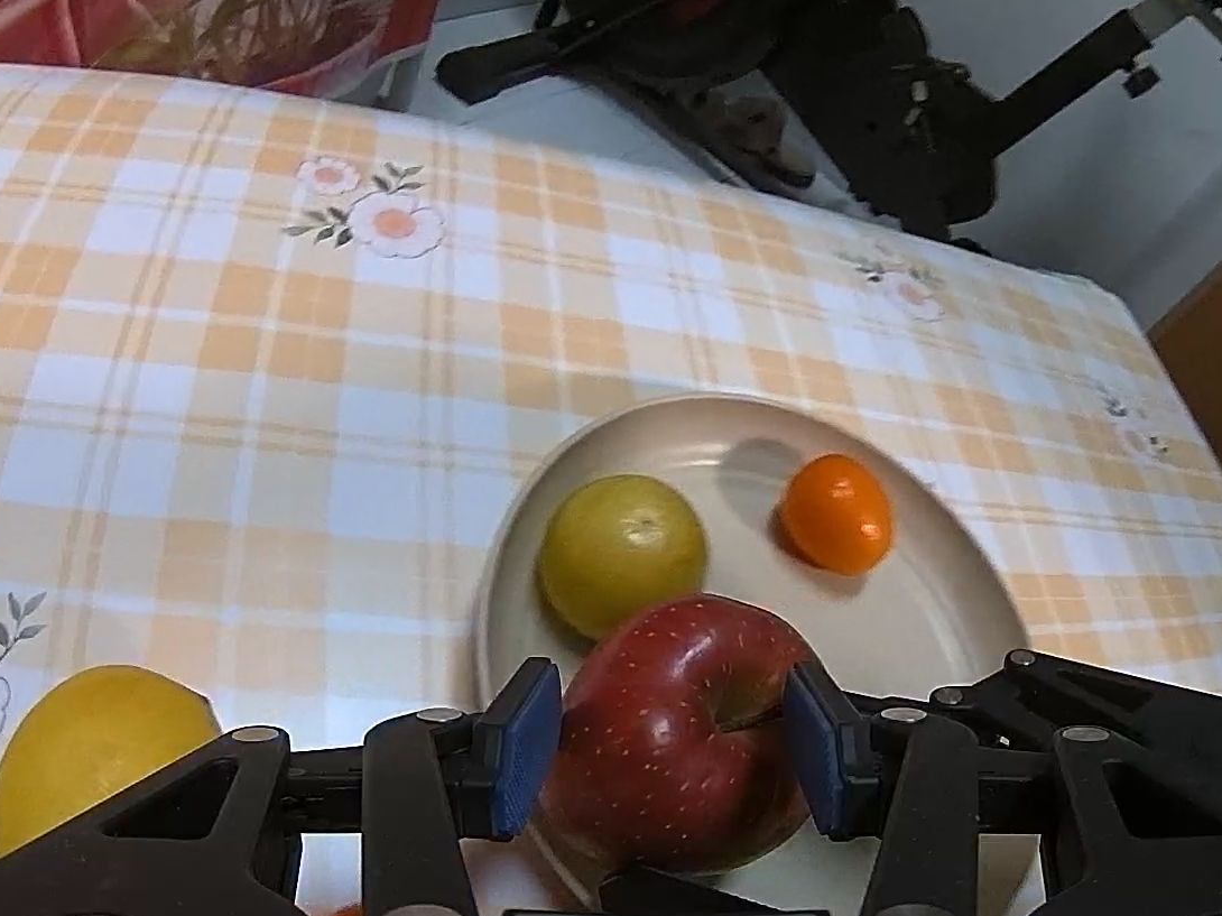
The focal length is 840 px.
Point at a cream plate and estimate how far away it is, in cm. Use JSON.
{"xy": [943, 585], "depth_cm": 29.8}
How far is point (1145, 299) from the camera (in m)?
1.222
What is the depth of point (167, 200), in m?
0.265
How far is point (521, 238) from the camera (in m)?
0.331
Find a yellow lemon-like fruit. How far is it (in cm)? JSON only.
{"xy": [95, 758], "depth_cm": 12.5}
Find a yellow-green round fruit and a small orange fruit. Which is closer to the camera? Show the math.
Yellow-green round fruit: pixel (621, 552), depth: about 21.7 cm
Small orange fruit: pixel (836, 509), depth: about 27.1 cm
Comparison: 21.7 < 27.1
Answer: yellow-green round fruit
